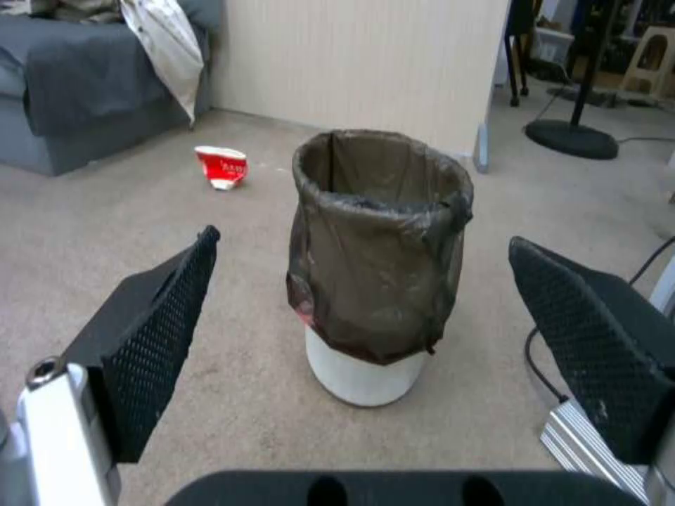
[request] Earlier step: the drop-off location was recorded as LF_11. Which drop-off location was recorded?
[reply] LF_11
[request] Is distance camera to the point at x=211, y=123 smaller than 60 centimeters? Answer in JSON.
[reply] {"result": false}
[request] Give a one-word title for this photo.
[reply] Bin
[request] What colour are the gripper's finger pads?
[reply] Black
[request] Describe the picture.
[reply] A gripper's two fingers are open on either side of a lined bin standing on the floor, with a crumpled piece of litter and some furniture behind it.
